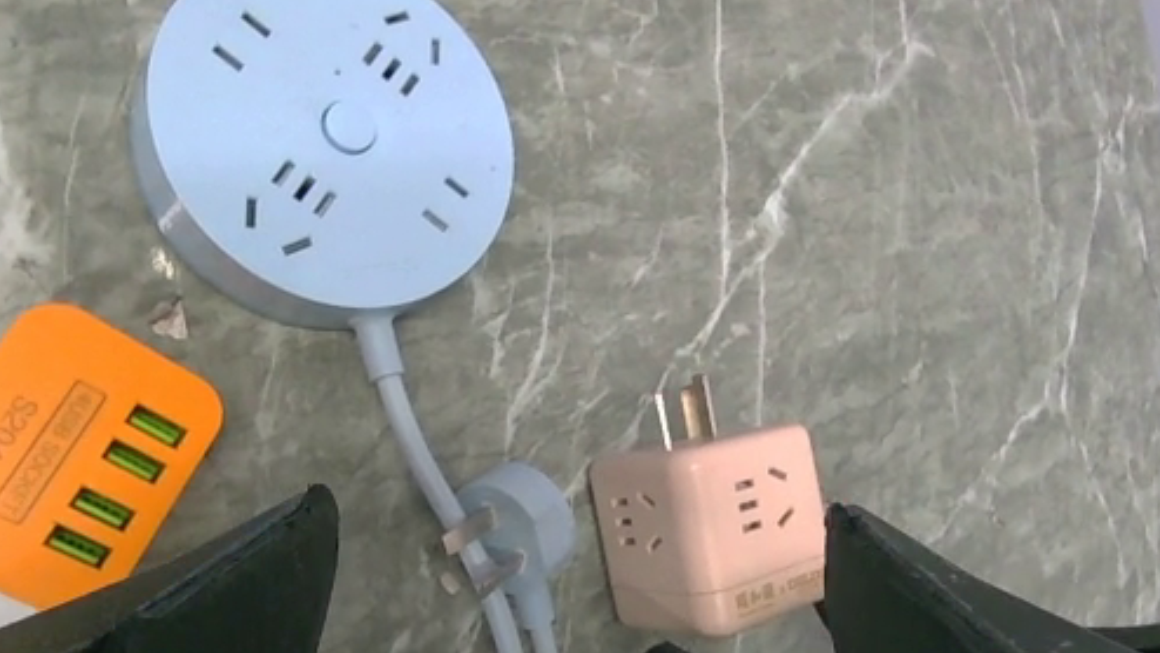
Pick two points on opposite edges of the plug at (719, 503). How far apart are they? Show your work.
Physical size: about 7.3 cm
Edge pixels: (600, 528), (819, 484)
Size in pixels = sqrt((819 - 600)^2 + (528 - 484)^2) = 223 px
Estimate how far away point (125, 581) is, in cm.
10.5
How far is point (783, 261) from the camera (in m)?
0.38
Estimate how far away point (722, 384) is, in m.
0.35
